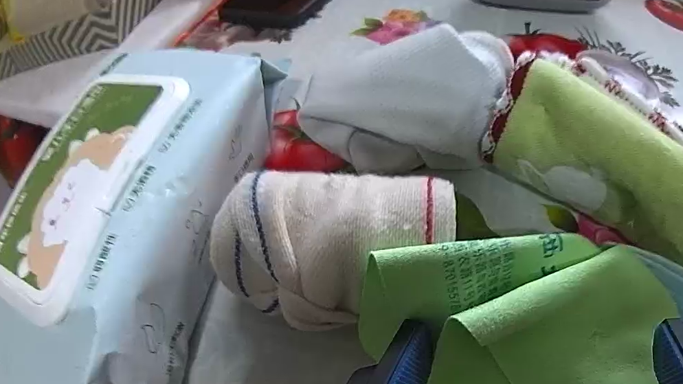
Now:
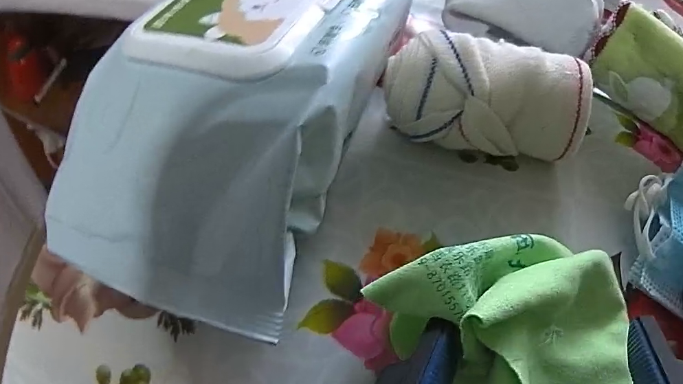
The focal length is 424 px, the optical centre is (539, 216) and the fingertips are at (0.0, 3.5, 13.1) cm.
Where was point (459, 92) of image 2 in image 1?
[267, 276]
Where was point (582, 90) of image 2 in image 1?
[430, 241]
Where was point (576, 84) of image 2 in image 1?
[420, 234]
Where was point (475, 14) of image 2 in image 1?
[330, 116]
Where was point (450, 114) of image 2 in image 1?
[271, 296]
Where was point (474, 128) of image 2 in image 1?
[293, 320]
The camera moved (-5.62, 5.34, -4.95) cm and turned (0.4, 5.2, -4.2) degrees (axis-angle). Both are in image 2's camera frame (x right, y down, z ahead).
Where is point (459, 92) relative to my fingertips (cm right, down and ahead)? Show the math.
Same point in image 1: (267, 276)
Lens distortion: too large to triangulate
Estimated depth ≈ 14.0 cm
Right of the camera ≈ -2.8 cm
Down from the camera ≈ -4.3 cm
From the fingertips = (right, down, depth) - fingertips = (-2.8, -4.3, 14.0) - (0.0, 3.5, 13.1) = (-2.8, -7.8, 0.9) cm
Between the fingers? no
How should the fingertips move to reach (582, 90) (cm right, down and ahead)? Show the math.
Same point in image 1: (430, 241)
Lens distortion: small
Corrected for the turn = (430, 241) rotated by (-0.4, -5.2, 4.2) degrees = (386, 235)
Parallax in x = 386 - 582 = -196 px
Pixels from centre = 386 - 539 = -153 px
Depth = (focal length * move right - pixels from centre * move ahead) / parallax = (424 * (-5.62) - (-153) * (-4.95)) / (-196) = (-2382.88 - 757.35) / (-196) = -3140.23 / (-196) = 16.0 cm
Right of the camera ≈ 1.7 cm
Down from the camera ≈ -4.9 cm
From the fingertips = (right, down, depth) - fingertips = (1.7, -4.9, 16.0) - (0.0, 3.5, 13.1) = (1.7, -8.4, 2.9) cm
Between the fingers? no
